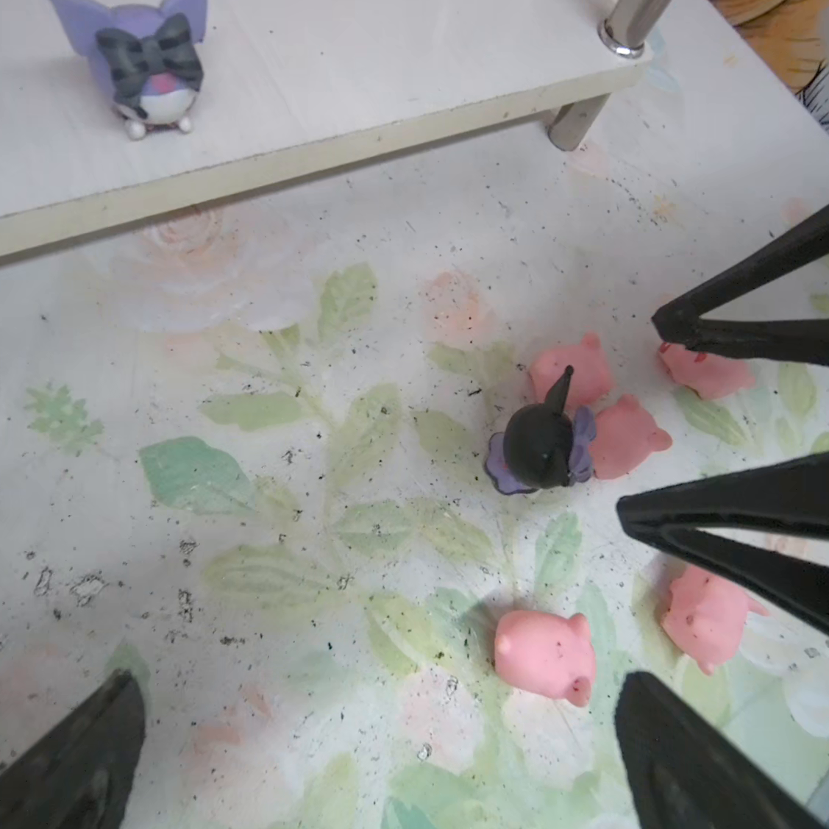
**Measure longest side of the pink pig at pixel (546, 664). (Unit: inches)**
1.6

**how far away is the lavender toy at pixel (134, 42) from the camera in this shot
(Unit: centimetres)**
15.6

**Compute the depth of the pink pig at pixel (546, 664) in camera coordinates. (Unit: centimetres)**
20.0

